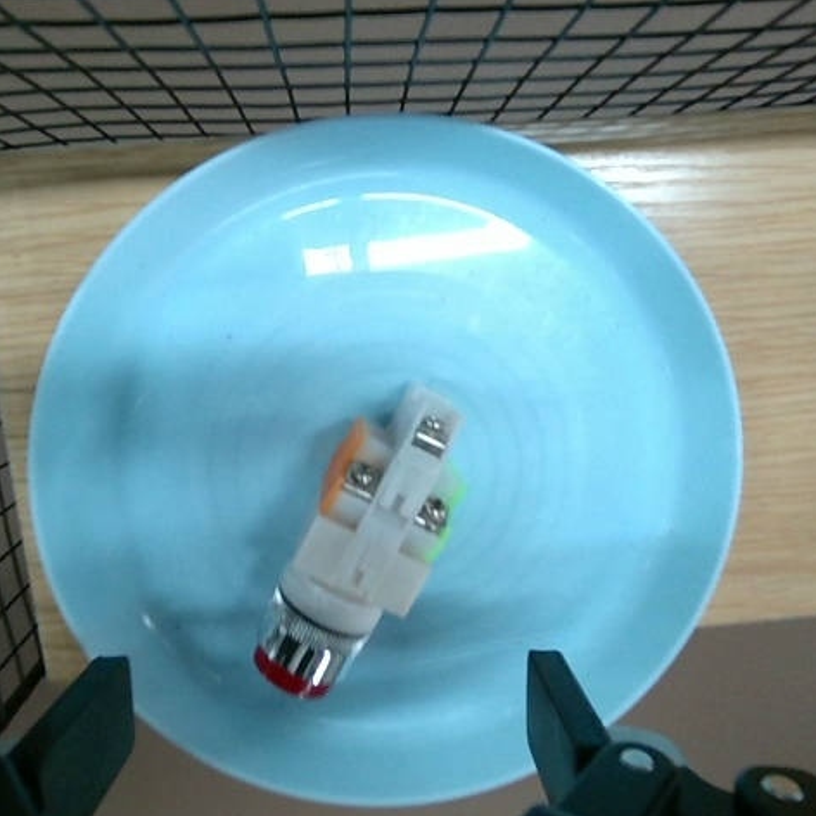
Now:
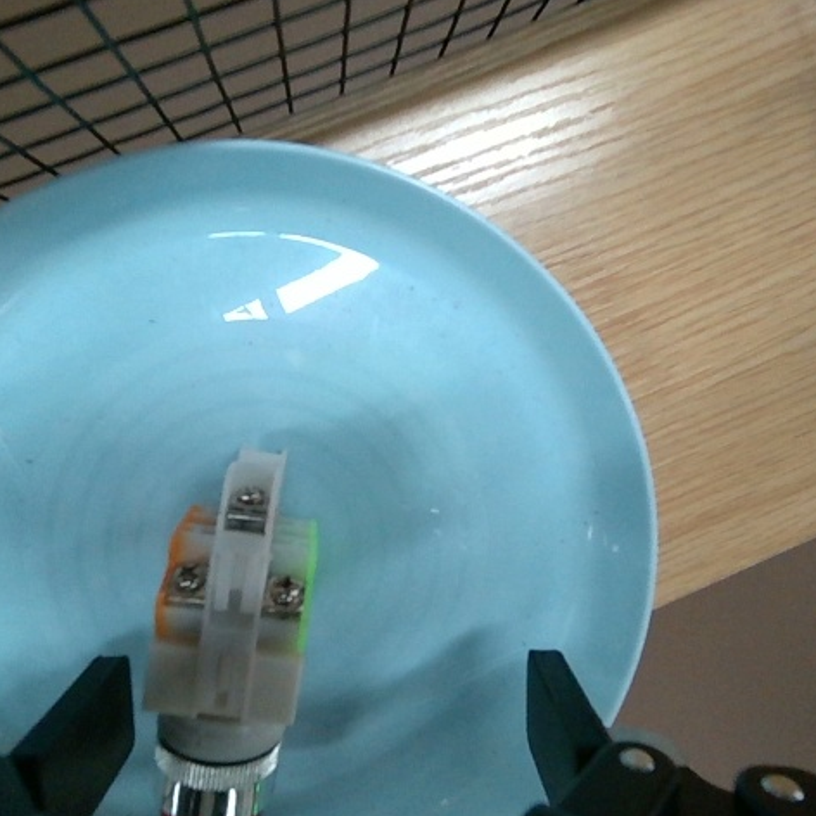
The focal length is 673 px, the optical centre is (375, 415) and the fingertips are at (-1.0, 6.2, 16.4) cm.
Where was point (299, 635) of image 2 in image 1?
[433, 549]
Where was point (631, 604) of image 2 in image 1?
[678, 616]
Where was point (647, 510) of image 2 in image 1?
[720, 542]
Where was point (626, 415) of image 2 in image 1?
[732, 458]
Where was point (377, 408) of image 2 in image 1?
[525, 386]
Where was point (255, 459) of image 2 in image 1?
[434, 395]
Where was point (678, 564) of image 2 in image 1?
[719, 597]
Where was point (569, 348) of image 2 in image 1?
[705, 387]
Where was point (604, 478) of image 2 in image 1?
[690, 503]
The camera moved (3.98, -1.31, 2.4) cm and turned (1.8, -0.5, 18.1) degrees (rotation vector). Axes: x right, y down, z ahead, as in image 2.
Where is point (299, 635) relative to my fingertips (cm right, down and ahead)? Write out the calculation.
In image 1: (433, 549)
Lens distortion: small
With the camera's turn undone = (433, 549) rotated by (-1.8, 0.5, -18.1) degrees = (482, 545)
Disparity in x = 482 − 299 = 183 px
Pixels from centre = 482 − 375 = 107 px
Depth = (focal length × move right − pixels from centre × move ahead) ÷ disparity = (673 × 3.98 − 107 × 2.4) ÷ 183 = (2678.54 − 256.8) ÷ 183 = 2421.74 ÷ 183 = 13.2 cm
Right of the camera = (x − centre x) × depth ÷ focal length = (299 − 375) × 13.2 ÷ 673 = -1.5 cm
Down from the camera = (y − centre y) × depth ÷ focal length = (635 − 415) × 13.2 ÷ 673 = 4.3 cm
From the fingertips = (right, down, depth) − fingertips = (-1.5, 4.3, 13.2) − (-1.0, 6.2, 16.4) = (-0.5, -1.9, -3.2) cm
Between the fingers? no
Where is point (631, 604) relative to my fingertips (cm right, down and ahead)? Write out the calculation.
In image 1: (678, 616)
Lens distortion: small
With the camera's turn undone = (678, 616) rotated by (-1.8, 0.5, -18.1) degrees = (739, 533)
Disparity in x = 739 − 631 = 108 px
Pixels from centre = 739 − 375 = 364 px
Depth = (focal length × move right − pixels from centre × move ahead) ÷ disparity = (673 × 3.98 − 364 × 2.4) ÷ 108 = (2678.54 − 873.6) ÷ 108 = 1804.94 ÷ 108 = 16.7 cm
Right of the camera = (x − centre x) × depth ÷ focal length = (631 − 375) × 16.7 ÷ 673 = 6.4 cm
Down from the camera = (y − centre y) × depth ÷ focal length = (604 − 415) × 16.7 ÷ 673 = 4.7 cm
From the fingertips = (right, down, depth) − fingertips = (6.4, 4.7, 16.7) − (-1.0, 6.2, 16.4) = (7.4, -1.5, 0.3) cm
Between the fingers? no
